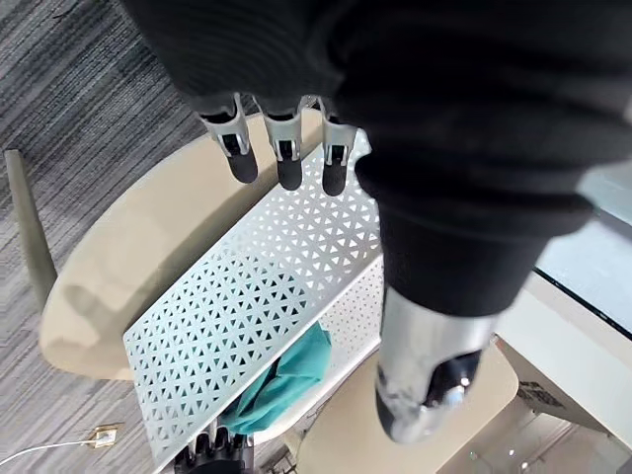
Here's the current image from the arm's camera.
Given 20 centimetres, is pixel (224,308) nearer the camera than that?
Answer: no
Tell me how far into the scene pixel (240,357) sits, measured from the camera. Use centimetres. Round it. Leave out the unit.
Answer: 21
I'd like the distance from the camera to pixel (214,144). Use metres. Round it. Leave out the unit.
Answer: 0.23
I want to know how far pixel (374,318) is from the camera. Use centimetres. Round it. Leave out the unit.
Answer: 49
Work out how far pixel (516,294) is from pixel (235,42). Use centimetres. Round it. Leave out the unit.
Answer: 8
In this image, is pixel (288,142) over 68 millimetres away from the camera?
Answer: yes
